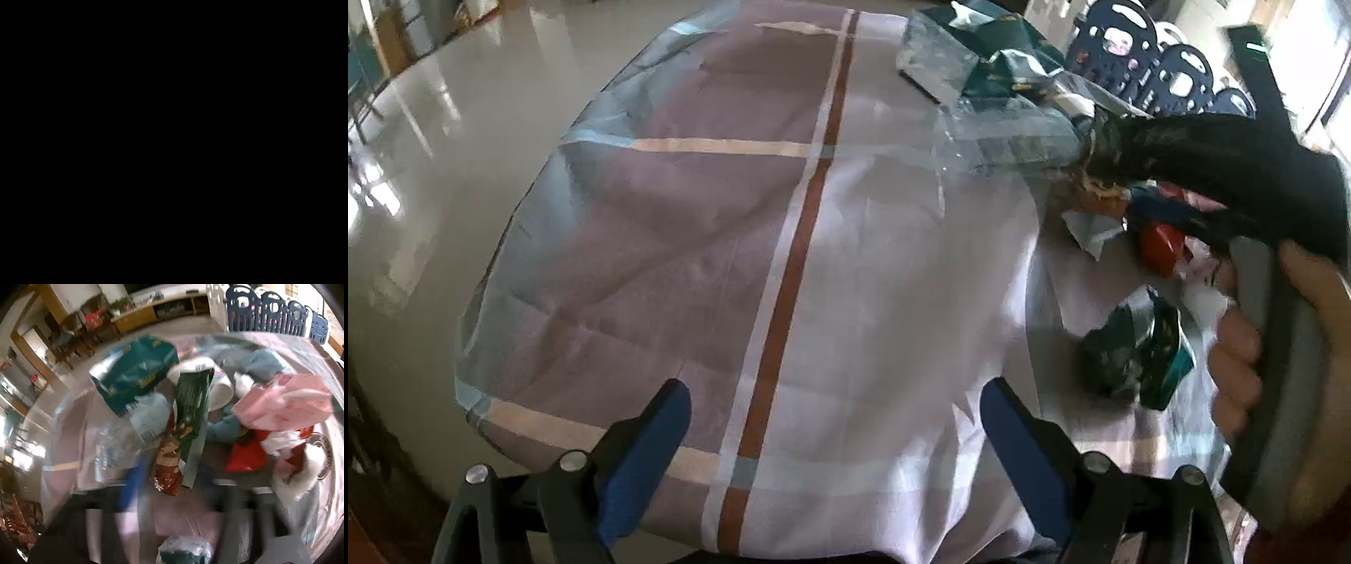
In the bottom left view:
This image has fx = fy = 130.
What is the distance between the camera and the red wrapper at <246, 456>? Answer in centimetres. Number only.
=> 12
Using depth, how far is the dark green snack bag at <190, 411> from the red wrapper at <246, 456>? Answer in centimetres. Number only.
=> 8
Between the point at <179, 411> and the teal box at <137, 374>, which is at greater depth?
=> teal box at <137, 374>
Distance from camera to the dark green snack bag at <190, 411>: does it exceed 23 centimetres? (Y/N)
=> N
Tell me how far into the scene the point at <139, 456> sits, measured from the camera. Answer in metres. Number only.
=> 0.19
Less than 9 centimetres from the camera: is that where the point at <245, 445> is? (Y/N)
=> N
